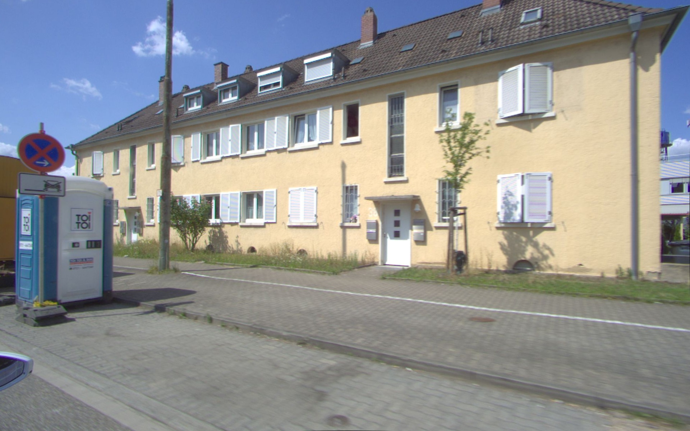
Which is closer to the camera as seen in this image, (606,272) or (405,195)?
(606,272)

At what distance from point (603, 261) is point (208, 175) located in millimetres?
15509

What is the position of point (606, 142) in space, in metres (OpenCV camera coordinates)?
(6.68, -1.95, 9.03)

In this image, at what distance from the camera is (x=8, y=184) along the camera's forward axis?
28.5 ft

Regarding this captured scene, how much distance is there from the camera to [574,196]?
9.34 meters

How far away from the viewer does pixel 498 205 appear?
1027cm

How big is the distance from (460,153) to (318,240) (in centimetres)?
643

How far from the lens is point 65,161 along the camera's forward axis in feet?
19.0

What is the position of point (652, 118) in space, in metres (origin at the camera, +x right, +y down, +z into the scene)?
(7.47, -2.42, 8.57)

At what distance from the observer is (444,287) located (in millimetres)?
7932

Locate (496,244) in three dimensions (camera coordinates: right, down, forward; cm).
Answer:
(439, 62, 1029)

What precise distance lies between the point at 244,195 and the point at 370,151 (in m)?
6.42

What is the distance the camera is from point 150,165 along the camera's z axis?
63.5ft

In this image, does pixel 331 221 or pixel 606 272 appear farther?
pixel 331 221

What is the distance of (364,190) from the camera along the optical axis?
12.5m

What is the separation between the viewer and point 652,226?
8.50 metres

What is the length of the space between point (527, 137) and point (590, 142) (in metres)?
1.47

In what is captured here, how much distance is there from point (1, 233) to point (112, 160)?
48.3 feet

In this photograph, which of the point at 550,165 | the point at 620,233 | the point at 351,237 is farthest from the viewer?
the point at 351,237

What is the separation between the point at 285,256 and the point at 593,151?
922 centimetres

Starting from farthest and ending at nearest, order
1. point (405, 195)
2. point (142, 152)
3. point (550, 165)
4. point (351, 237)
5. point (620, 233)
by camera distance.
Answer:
point (142, 152) > point (351, 237) > point (405, 195) > point (550, 165) > point (620, 233)

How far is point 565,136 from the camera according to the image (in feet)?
31.1

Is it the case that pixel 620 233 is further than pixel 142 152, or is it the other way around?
pixel 142 152
